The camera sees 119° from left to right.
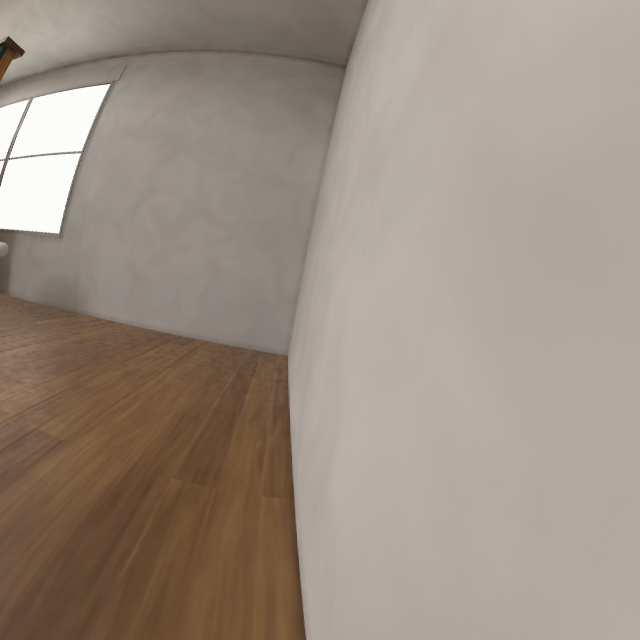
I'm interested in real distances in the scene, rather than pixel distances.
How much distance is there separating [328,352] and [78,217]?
11.561 ft

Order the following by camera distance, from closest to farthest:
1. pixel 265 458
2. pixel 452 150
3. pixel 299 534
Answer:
pixel 452 150, pixel 299 534, pixel 265 458

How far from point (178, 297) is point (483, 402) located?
10.018 ft

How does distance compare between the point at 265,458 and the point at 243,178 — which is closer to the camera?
the point at 265,458

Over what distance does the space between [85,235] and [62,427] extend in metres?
2.790

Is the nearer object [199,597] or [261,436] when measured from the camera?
[199,597]

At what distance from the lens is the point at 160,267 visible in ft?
9.066

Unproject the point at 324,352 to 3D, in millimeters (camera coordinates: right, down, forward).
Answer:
(11, 83, 781)

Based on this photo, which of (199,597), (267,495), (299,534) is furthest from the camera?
(267,495)

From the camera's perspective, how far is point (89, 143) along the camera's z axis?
8.196ft

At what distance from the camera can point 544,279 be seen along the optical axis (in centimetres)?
12.5

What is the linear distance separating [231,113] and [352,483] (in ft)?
11.446

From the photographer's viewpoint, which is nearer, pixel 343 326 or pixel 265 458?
pixel 343 326

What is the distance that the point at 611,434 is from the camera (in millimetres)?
72

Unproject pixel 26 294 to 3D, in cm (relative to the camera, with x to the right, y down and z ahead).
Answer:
(-360.5, -31.3, 256.2)

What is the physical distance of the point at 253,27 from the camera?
2.157 m

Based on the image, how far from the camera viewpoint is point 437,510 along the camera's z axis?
0.171 m

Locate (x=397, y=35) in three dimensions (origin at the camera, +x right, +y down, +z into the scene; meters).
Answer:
(0.184, -0.675, 0.494)

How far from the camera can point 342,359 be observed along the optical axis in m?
0.559

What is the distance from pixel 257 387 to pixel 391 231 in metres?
1.620

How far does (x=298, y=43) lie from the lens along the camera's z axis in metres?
2.403

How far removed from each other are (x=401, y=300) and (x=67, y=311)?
145.33 inches

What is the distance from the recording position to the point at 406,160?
36.8 centimetres
